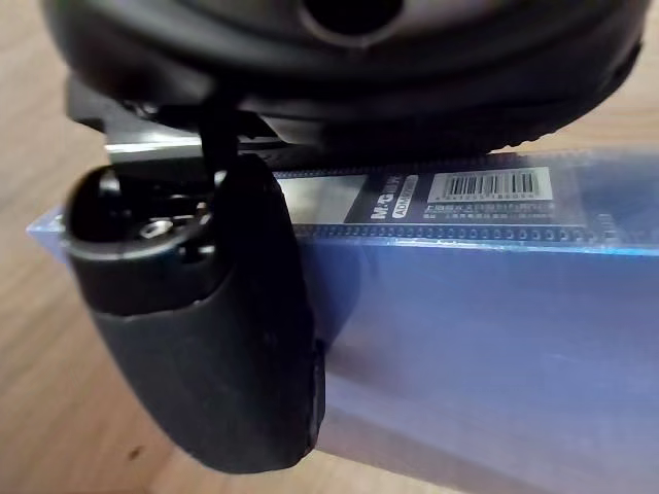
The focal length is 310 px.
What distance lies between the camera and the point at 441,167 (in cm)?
9.3

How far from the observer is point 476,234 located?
0.234 ft

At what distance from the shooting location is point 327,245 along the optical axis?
0.081 meters

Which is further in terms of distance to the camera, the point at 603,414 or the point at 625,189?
the point at 603,414

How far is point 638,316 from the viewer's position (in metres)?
0.069

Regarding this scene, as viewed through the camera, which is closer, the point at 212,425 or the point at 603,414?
the point at 212,425

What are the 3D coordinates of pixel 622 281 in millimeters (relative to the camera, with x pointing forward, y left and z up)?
(65, -60, -7)

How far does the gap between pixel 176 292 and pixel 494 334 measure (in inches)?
3.08

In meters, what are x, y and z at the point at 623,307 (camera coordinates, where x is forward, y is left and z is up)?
(0.069, -0.064, -0.013)

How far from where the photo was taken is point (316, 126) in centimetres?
6.2

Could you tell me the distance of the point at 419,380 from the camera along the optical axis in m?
0.108

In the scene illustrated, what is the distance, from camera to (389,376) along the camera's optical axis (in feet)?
0.365

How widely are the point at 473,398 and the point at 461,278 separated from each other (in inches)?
2.25

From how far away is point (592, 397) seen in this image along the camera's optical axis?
91 millimetres

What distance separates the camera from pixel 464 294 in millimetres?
78

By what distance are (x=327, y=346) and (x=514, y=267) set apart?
6.5cm

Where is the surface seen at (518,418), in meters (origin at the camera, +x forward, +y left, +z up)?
(0.108, -0.063, -0.058)

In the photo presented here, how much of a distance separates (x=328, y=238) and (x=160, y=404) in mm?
55

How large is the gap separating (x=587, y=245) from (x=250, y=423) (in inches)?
3.29

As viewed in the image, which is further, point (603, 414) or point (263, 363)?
point (603, 414)

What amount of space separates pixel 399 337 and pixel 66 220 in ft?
0.279
